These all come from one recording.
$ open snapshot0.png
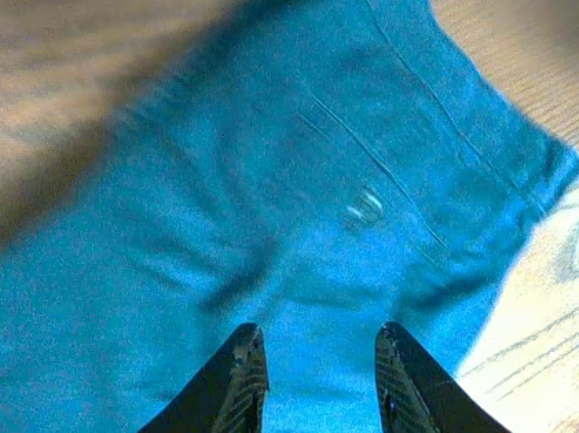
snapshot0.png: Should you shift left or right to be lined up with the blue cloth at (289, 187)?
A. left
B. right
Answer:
A
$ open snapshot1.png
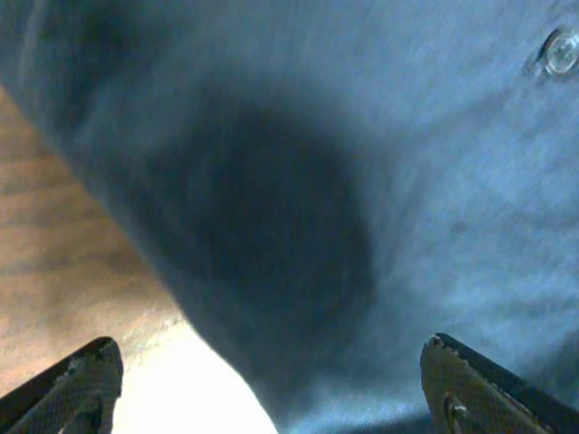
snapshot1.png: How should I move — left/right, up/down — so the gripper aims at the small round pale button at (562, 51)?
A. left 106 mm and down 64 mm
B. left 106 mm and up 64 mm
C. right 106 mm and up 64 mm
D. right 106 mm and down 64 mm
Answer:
C
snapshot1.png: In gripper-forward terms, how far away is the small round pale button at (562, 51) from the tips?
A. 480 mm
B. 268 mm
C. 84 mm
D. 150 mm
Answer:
C
